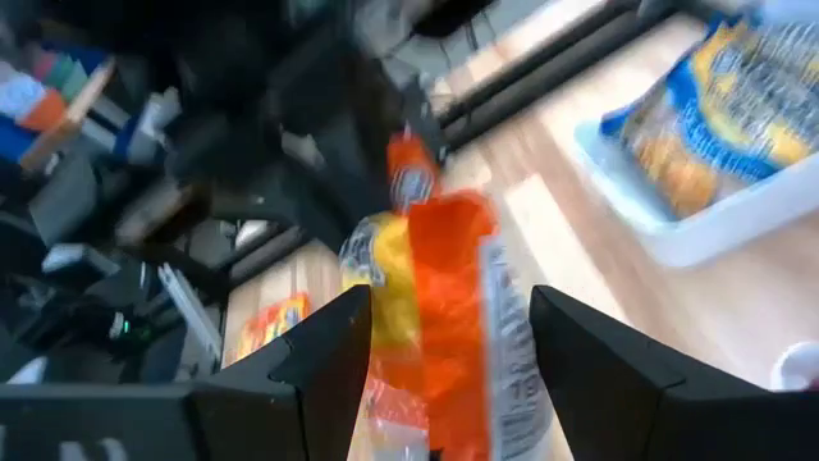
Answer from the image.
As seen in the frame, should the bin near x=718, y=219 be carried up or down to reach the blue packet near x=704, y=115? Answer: up
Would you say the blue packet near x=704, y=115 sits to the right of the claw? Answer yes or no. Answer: Yes
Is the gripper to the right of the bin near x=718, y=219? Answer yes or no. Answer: No
